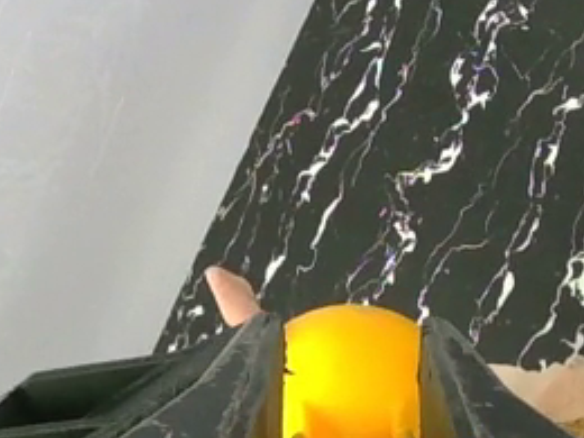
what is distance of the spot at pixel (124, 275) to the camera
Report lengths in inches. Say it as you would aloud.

thirty-five inches

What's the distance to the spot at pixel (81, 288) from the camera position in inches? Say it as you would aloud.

thirty-four inches

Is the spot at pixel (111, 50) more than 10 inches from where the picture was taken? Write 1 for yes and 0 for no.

1

